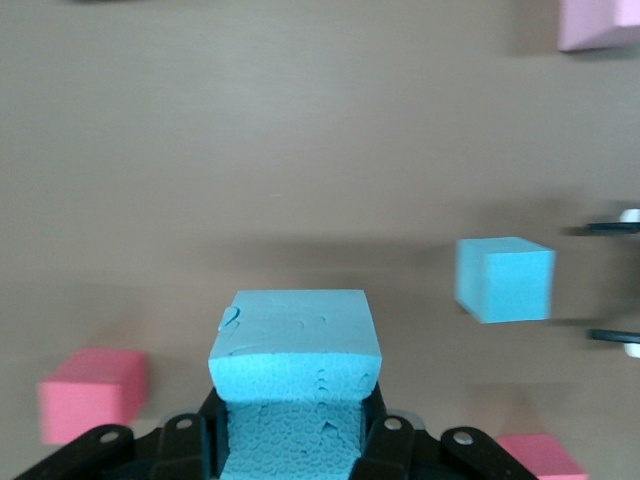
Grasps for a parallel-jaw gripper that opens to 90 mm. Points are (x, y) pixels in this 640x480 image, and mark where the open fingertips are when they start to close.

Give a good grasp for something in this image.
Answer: [[90, 431], [106, 348]]

